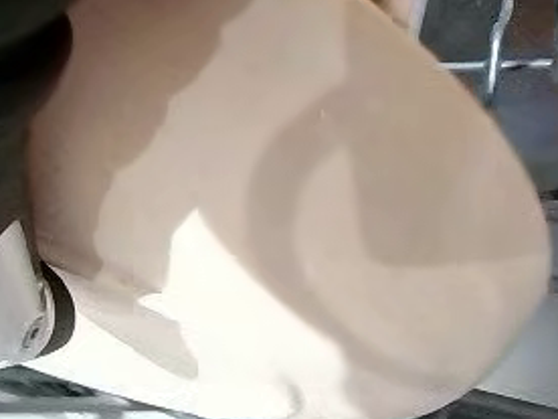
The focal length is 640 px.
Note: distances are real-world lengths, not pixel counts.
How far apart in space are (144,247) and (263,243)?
0.018 metres

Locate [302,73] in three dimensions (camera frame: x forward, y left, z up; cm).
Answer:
(8.4, -0.3, 1.7)

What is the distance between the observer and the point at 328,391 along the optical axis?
0.116 metres

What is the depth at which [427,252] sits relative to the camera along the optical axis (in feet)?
0.347

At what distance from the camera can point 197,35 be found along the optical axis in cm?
7.8

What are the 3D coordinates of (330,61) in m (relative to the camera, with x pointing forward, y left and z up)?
(0.083, -0.006, 0.018)

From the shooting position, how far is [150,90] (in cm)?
8.1

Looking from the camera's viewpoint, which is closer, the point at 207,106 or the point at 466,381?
the point at 207,106

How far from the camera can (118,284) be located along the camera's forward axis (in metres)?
0.100

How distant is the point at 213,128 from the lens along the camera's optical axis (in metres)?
0.085

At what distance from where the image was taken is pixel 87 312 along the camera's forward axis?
108 millimetres

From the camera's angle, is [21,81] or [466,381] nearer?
[21,81]

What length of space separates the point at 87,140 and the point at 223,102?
1.9cm

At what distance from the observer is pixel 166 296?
10.0 cm

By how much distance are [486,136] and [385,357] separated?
4.0 cm

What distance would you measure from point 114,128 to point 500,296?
0.237 feet

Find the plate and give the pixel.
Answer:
(320, 203)
